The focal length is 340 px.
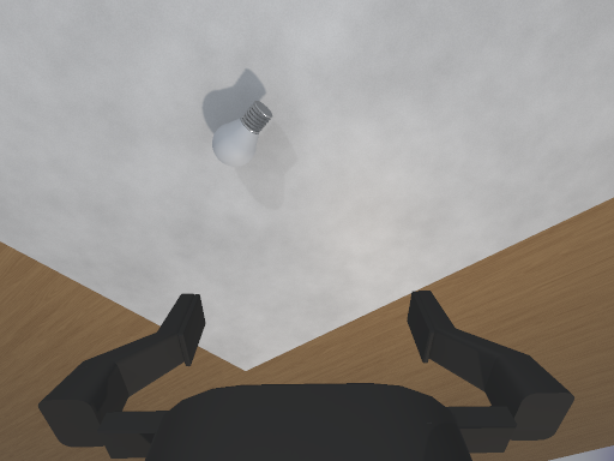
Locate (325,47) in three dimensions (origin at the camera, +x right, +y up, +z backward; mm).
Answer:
(11, 104, -193)

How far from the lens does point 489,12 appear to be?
0.185 m

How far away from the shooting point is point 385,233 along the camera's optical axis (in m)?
0.285

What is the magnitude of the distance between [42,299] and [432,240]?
1819 millimetres

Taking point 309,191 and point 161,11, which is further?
point 309,191

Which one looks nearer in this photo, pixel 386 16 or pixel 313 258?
pixel 386 16

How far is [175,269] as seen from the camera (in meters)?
0.302

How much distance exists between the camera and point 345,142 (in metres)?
0.231

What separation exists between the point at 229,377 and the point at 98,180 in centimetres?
204.8

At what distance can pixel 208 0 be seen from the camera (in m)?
0.177

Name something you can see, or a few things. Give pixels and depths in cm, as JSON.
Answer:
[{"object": "bulb", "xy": [240, 136], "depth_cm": 20.1}]

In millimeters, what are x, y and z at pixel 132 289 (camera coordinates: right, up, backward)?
(-163, -56, -317)

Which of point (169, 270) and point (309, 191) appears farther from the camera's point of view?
point (169, 270)

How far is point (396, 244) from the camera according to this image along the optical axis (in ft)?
0.962

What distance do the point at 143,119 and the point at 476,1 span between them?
0.205 m

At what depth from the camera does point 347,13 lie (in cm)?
18.3

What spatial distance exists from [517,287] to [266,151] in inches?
68.81

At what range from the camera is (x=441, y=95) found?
21.3 cm
